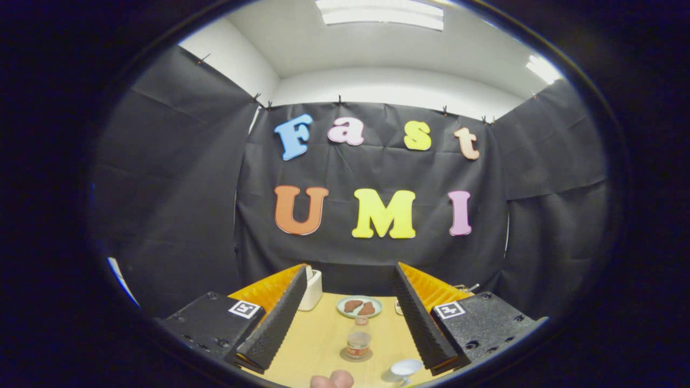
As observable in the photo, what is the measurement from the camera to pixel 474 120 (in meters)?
1.082

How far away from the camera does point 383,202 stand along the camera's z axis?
0.957 m

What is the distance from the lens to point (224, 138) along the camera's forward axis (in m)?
0.814

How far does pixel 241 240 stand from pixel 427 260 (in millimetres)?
1104

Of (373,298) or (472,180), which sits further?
(472,180)

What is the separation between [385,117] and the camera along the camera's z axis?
3.572 feet

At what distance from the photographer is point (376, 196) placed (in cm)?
95.9

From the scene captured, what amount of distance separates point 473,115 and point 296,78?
7.388 feet

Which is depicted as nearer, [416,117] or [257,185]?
[257,185]

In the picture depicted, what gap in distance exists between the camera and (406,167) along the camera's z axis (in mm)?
1005

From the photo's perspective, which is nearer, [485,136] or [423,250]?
[423,250]

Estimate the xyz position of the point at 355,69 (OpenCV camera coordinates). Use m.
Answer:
(0.071, -1.979, 1.685)

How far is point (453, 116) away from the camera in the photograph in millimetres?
1109

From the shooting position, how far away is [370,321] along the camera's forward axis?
51.6 centimetres

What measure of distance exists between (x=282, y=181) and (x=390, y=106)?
3.223 ft

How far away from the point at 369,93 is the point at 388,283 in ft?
6.412

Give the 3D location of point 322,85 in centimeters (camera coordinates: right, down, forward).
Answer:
(-33.5, -157.8, 167.0)
